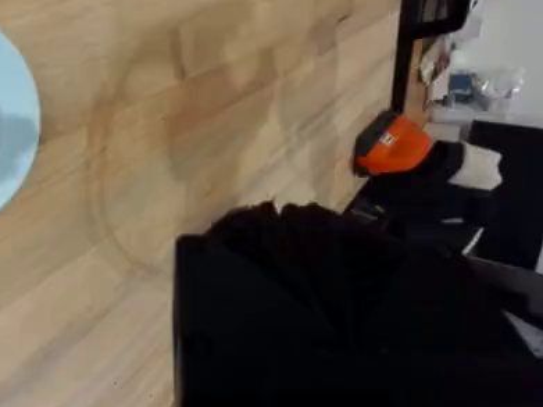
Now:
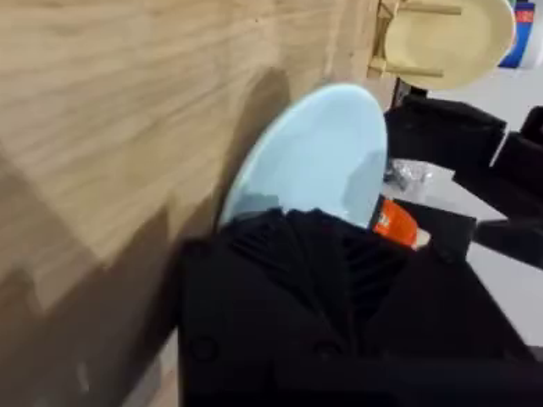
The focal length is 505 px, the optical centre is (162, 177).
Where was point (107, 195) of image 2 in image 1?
out of view
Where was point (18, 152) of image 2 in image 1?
out of view
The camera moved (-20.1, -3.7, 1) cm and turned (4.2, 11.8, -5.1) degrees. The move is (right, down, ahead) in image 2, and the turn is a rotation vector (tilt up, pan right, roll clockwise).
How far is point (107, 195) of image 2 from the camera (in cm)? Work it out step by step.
Match in image 1: out of view, so can't triangulate
Depth by eye ≈ 11.0 cm
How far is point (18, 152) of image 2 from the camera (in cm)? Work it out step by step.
Match in image 1: out of view, so can't triangulate
Depth by eye ≈ 8.2 cm
